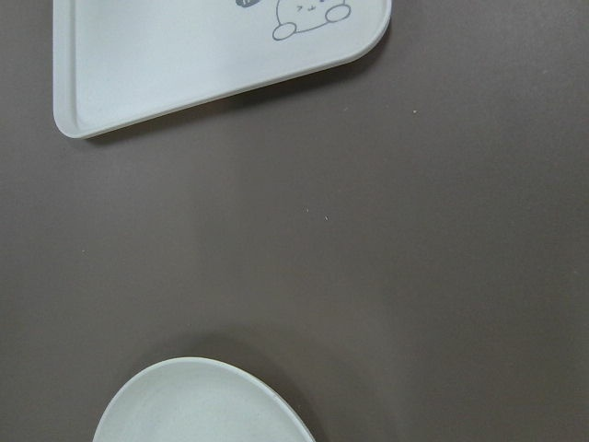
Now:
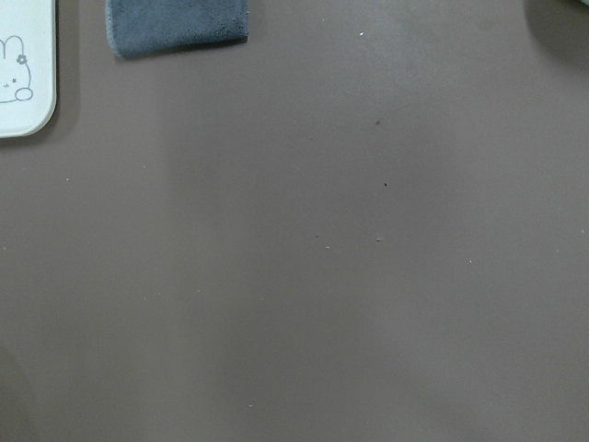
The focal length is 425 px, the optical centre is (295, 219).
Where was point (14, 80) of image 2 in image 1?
[321, 0]
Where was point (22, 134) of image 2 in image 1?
[347, 60]
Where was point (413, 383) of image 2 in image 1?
out of view
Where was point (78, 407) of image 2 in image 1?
out of view
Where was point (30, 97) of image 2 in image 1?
[348, 14]
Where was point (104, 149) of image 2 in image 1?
[471, 60]
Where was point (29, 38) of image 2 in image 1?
out of view
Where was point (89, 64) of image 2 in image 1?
out of view
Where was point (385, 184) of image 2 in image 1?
out of view
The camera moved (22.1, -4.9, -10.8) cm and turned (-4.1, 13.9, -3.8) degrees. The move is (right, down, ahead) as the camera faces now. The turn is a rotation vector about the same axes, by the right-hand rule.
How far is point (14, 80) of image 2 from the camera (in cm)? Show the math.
In image 1: (321, 0)
Lens distortion: small
Corrected for the turn = (321, 0) rotated by (4.1, -13.9, 3.8) degrees = (232, -44)
Shift in x = 232 - 14 = 218 px
Pixels from centre = 232 - 295 = -63 px
Depth = (focal length · move right - pixels from centre · move ahead) / shift = (425 · 22.1 - (-63) · (-10.8)) / 218 = (9392.5 - 680.4) / 218 = 8712.1 / 218 = 40.0 cm
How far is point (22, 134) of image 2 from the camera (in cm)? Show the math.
In image 1: (347, 60)
Lens distortion: small
Corrected for the turn = (347, 60) rotated by (4.1, -13.9, 3.8) degrees = (255, 25)
Shift in x = 255 - 22 = 233 px
Pixels from centre = 255 - 295 = -40 px
Depth = (focal length · move right - pixels from centre · move ahead) / shift = (425 · 22.1 - (-40) · (-10.8)) / 233 = (9392.5 - 432) / 233 = 8960.5 / 233 = 38.5 cm
